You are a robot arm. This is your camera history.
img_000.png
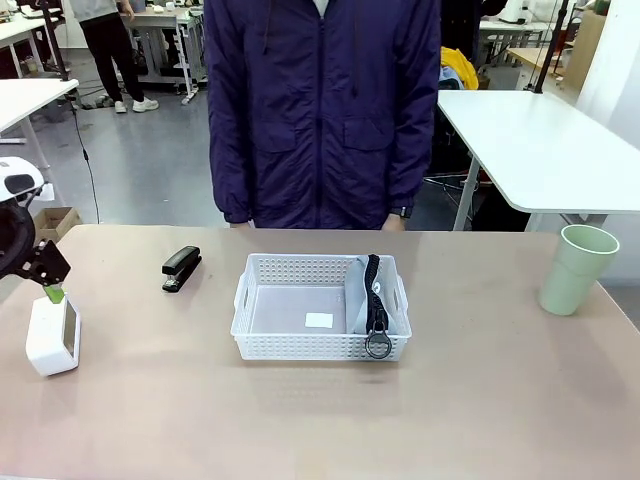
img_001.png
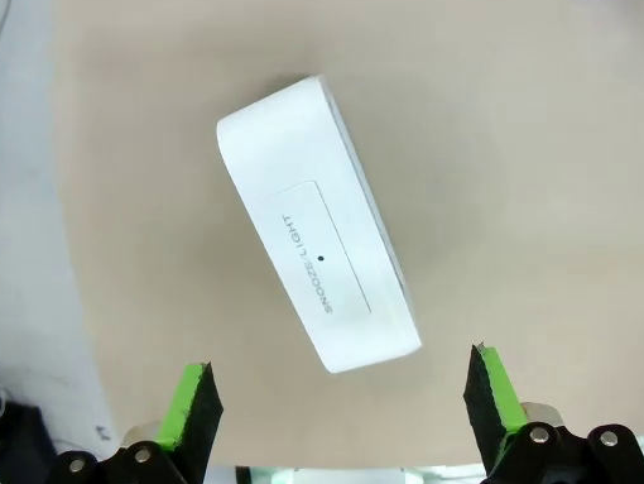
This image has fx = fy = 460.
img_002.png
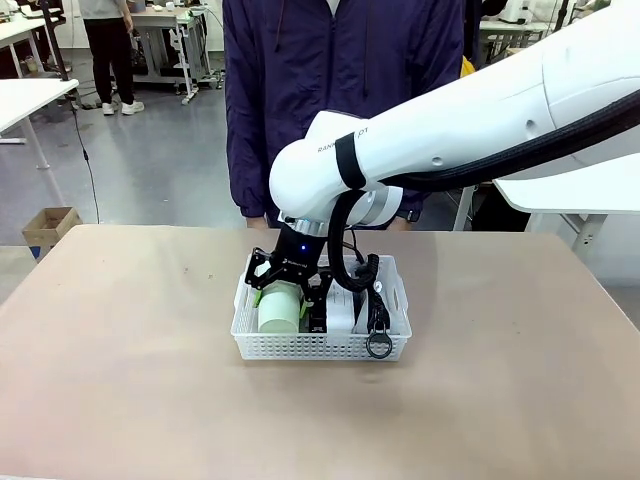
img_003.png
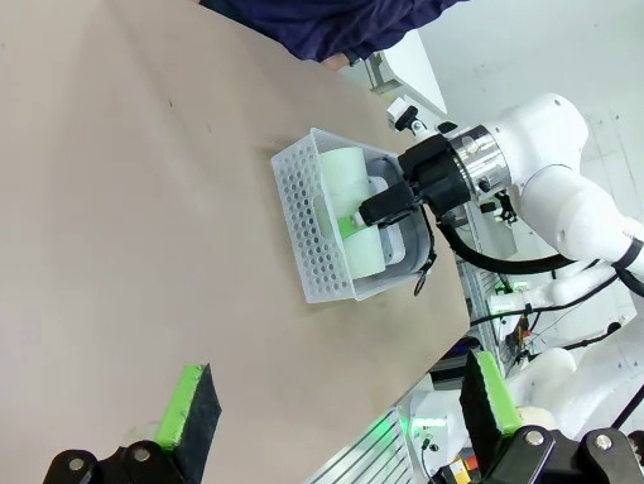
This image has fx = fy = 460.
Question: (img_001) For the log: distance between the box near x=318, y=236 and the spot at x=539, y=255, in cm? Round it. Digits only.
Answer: 16

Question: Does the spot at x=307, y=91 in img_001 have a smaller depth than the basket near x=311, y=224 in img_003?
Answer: Yes

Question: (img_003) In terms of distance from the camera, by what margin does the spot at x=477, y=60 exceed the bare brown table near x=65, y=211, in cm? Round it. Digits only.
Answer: 285

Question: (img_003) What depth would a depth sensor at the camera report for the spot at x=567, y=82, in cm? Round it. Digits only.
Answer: 286

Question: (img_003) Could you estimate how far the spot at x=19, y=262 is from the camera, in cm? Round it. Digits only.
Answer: 28

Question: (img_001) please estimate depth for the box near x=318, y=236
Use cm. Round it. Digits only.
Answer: 19

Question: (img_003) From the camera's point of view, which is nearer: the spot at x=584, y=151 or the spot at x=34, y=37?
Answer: spot at x=34, y=37

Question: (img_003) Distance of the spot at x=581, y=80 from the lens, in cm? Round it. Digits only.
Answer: 280

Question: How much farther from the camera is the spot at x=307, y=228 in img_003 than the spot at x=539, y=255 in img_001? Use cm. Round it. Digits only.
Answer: 28

